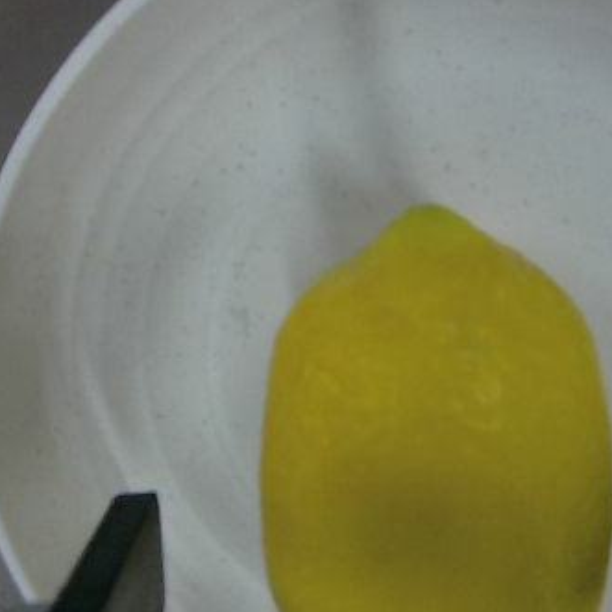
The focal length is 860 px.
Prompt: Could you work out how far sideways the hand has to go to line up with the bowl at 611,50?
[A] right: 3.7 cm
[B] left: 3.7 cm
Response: A

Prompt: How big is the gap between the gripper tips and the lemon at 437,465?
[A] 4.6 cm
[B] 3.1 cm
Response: A

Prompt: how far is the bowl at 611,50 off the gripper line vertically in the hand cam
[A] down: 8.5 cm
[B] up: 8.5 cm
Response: B

